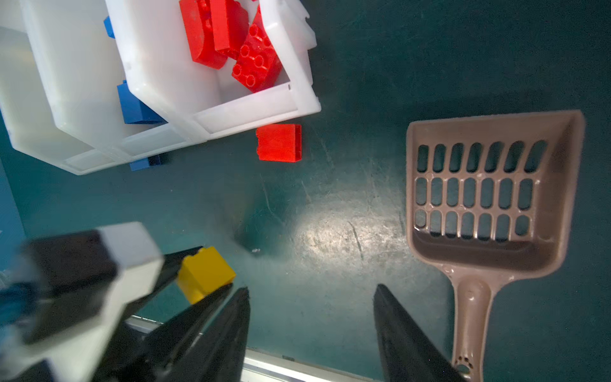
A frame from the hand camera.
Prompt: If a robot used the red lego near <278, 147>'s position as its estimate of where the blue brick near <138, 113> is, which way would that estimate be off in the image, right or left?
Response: right

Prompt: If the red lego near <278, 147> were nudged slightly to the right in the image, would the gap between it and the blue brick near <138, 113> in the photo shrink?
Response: no

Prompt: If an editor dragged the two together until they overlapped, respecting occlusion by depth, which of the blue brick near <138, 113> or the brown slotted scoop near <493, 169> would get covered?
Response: the blue brick

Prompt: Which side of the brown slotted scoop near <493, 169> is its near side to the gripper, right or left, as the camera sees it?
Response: left

